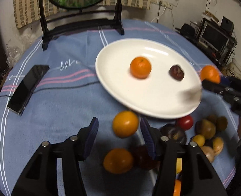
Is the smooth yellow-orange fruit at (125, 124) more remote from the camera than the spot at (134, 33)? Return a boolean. false
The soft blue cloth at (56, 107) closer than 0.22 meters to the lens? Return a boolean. true
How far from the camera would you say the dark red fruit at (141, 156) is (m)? 0.107
